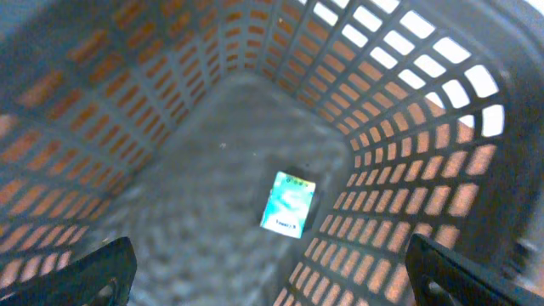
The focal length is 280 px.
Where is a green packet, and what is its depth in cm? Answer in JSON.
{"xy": [291, 192], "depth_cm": 35.7}
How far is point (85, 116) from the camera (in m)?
0.219
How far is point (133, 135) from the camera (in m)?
0.296
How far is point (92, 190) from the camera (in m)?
0.280
